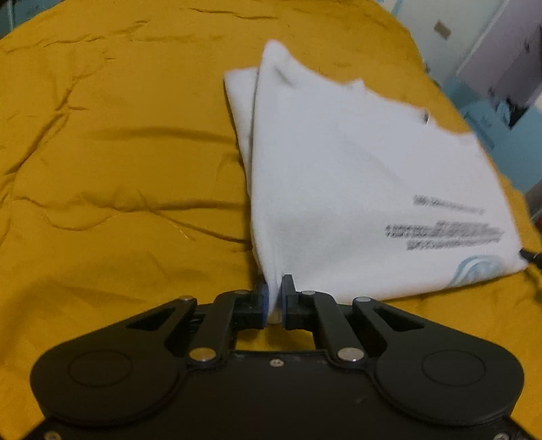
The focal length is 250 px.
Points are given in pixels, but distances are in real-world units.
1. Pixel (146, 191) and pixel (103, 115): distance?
9.9 centimetres
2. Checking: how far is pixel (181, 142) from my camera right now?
18.8 centimetres
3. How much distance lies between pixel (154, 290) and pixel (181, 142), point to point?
11.9 centimetres
